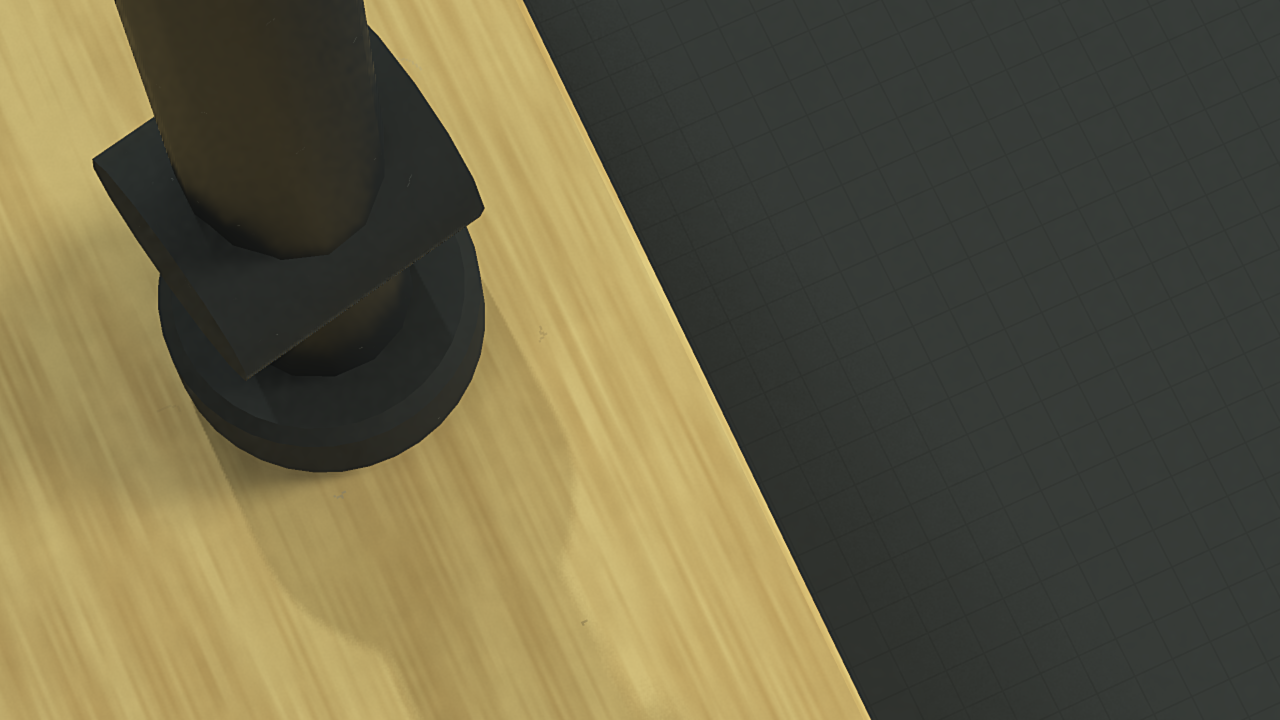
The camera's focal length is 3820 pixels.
Weighing the point at (407, 204) against the point at (408, 56) for camera distance, the nearer is the point at (407, 204).
The camera sees the point at (337, 229) at a depth of 896 mm.
The distance from the point at (408, 56) to the point at (337, 229) is 179 mm.
Relative to the camera, the point at (205, 134) sits at a depth of 814 mm.
